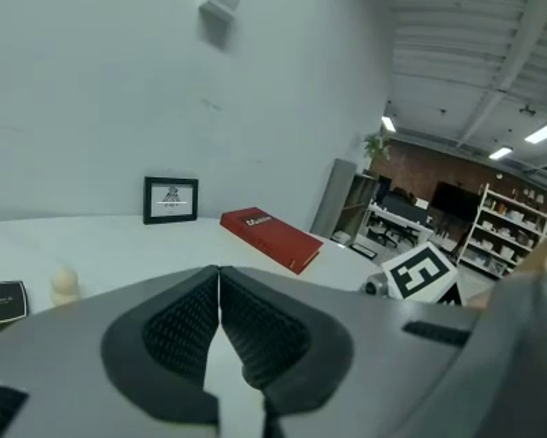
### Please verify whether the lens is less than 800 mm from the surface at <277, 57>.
Yes

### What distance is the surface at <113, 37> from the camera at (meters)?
Looks like 0.209 m.

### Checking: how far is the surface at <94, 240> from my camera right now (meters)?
0.300 m, roughly.

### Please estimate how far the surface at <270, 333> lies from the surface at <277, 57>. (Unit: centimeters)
About 73.0 cm apart.

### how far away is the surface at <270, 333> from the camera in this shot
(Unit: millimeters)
Its depth is about 81 mm.

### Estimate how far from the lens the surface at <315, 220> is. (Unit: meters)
I'd estimate 1.354 m.

